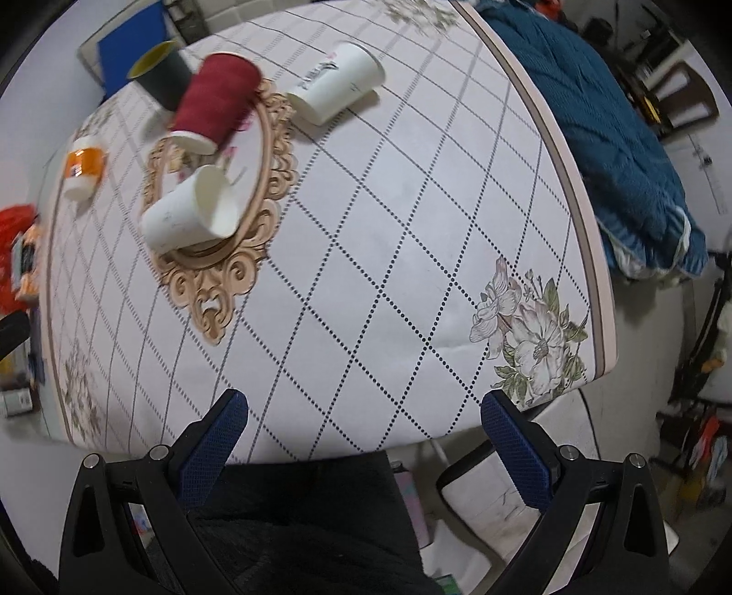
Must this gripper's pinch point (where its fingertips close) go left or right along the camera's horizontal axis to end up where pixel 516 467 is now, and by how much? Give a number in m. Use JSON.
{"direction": "right", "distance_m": 0.051}

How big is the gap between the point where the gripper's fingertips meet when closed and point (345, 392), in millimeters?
130

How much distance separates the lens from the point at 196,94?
0.194m

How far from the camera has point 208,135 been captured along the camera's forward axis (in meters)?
0.219

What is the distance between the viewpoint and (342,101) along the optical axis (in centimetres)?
22.7

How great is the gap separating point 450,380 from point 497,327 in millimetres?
69

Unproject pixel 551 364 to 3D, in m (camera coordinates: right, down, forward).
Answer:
(0.200, 0.056, 0.247)

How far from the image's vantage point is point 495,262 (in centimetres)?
25.2

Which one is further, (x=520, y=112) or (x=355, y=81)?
(x=520, y=112)

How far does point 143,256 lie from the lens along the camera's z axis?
259 millimetres

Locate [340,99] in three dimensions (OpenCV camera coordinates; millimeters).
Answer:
(-23, -210, 222)

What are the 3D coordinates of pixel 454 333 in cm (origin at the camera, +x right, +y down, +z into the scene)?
(8.4, 2.1, 25.1)

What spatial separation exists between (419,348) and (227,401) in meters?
0.188

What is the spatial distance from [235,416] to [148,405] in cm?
27.2

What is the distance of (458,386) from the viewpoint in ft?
0.819

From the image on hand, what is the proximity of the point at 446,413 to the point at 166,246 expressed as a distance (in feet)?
1.036

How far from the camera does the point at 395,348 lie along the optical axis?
0.827ft

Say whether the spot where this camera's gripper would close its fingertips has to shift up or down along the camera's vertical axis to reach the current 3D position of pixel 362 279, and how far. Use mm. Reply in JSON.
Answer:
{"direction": "up", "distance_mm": 65}

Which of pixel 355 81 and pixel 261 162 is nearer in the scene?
pixel 355 81

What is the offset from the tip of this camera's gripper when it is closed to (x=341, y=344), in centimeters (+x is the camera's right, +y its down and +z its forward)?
(-2.2, -0.6, 12.6)

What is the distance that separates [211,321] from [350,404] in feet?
0.526

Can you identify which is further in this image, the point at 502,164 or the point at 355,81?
the point at 502,164

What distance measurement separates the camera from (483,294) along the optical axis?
0.252 meters

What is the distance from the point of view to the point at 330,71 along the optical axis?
0.650 ft

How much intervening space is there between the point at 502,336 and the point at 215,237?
11.18 inches
